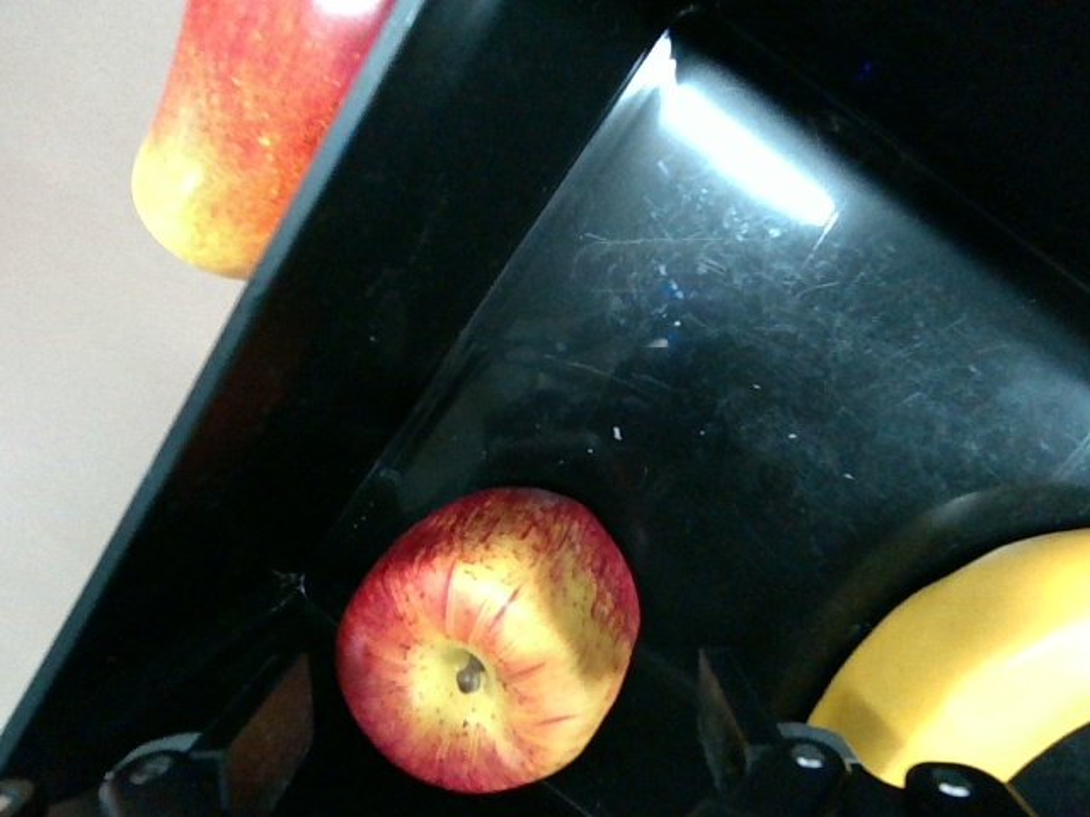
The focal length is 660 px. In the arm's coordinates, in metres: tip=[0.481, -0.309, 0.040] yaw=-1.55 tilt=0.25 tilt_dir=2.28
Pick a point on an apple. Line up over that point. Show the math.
Apple: at (489, 640)
Spot straight below the gripper: (508, 665)
Gap right in the image ≈ 0.001 m
Gap up in the image ≈ 0.019 m
Image right, in the arm's axes = (cos(yaw), sin(yaw)) = (cos(-1.55), sin(-1.55)) = (0.021, -1.000)
Image up, in the arm's axes = (-sin(yaw), cos(yaw)) = (1.000, 0.021)
Move = gap right · image right + gap up · image up = 0.001 · (0.021, -1.000) + 0.019 · (1.000, 0.021) = (0.019, -0.001) m
Goal = tip + move = (0.481, -0.309) + (0.019, -0.001) = (0.500, -0.310) m
Distance to move = √(0.019² + (-0.001)²) = 0.019 m
Lined up before moving (within 0.02 m)? 0.019 < 0.02, so yes
